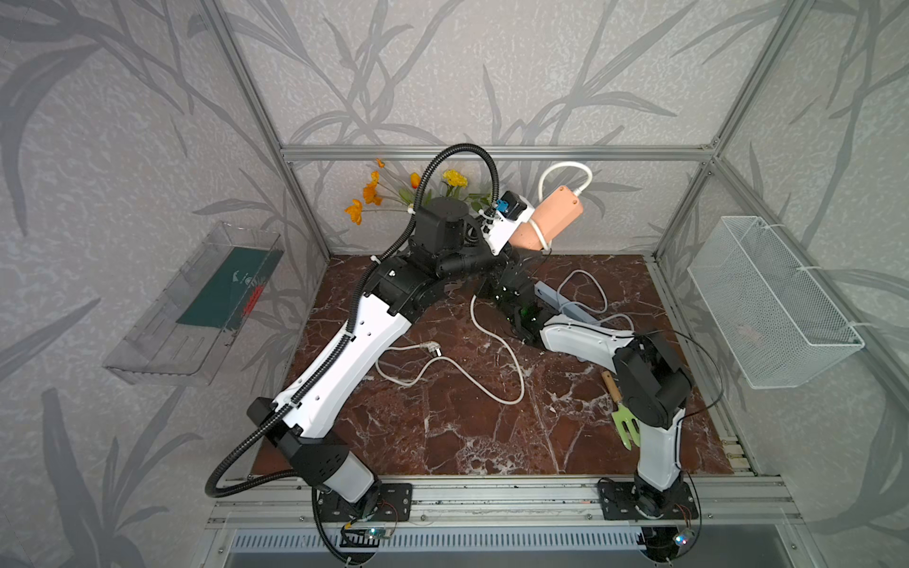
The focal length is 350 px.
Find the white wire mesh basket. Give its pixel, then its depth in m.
(786, 336), 0.623 m
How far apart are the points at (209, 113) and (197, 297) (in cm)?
39.1
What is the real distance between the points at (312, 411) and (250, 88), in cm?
81.0
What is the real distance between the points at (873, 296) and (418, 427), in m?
0.930
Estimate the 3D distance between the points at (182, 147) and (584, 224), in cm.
106.5
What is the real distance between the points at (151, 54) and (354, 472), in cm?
80.5
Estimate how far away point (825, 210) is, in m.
0.684
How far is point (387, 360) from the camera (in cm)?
96.7
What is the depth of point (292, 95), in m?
0.860
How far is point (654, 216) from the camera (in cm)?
116.2
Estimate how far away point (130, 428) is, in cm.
57.9
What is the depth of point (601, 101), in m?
0.882
